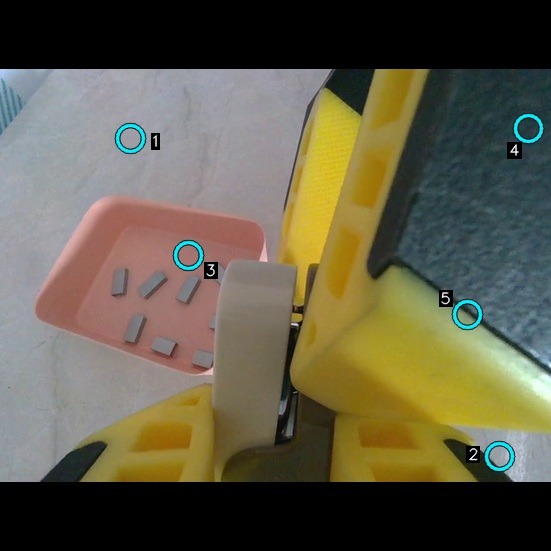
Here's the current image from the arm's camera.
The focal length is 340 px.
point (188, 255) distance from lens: 32.6 centimeters.
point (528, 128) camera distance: 2.9 centimeters.
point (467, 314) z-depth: 3.4 centimeters.
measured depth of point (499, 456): 21.9 centimeters.
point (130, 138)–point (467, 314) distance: 46.3 centimeters.
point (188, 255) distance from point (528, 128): 31.4 centimeters.
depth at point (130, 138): 41.7 centimeters.
